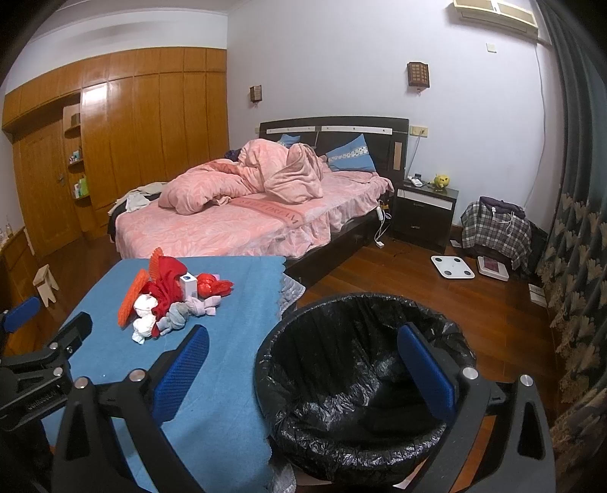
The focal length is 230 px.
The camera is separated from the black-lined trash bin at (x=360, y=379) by 17.2 inches.
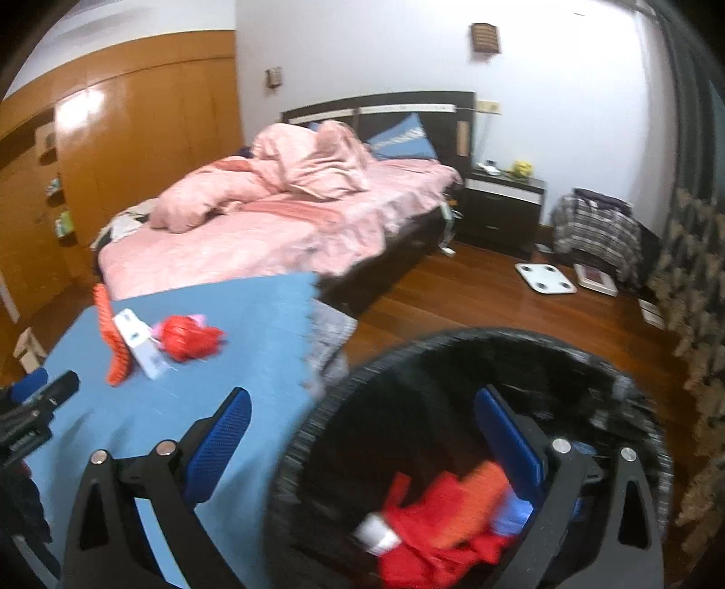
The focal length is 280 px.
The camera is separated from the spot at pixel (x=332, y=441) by 8.4 inches.
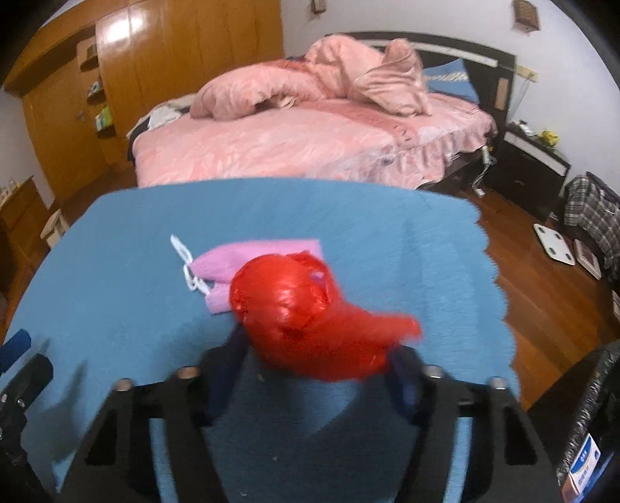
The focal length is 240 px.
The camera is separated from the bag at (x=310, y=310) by 3.9 inches.
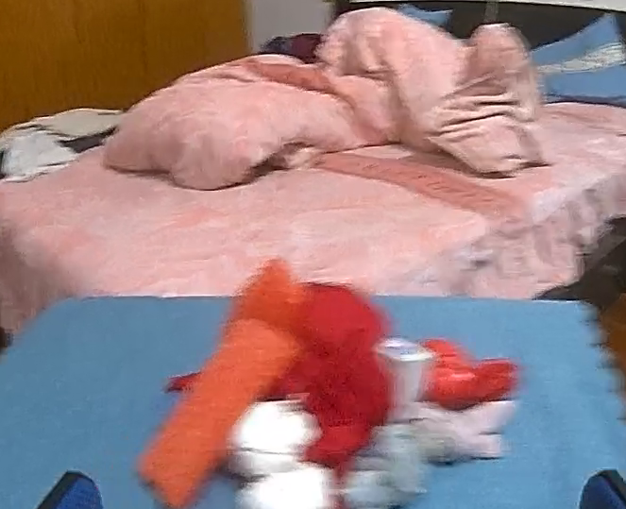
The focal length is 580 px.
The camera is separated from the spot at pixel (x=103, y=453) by 15.8 inches.
